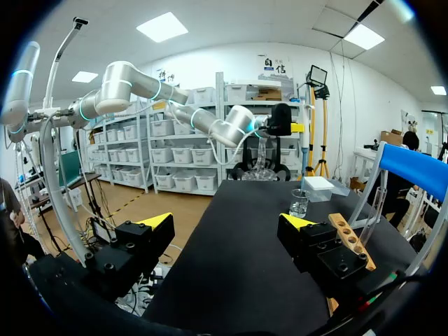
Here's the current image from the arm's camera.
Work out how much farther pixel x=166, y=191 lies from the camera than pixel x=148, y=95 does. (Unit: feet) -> 6.0 feet
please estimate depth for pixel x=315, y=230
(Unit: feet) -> 0.2 feet
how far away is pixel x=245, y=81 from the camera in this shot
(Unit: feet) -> 5.6 feet
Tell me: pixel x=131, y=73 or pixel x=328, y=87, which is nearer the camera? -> pixel x=131, y=73
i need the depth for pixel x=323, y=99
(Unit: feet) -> 5.2 feet
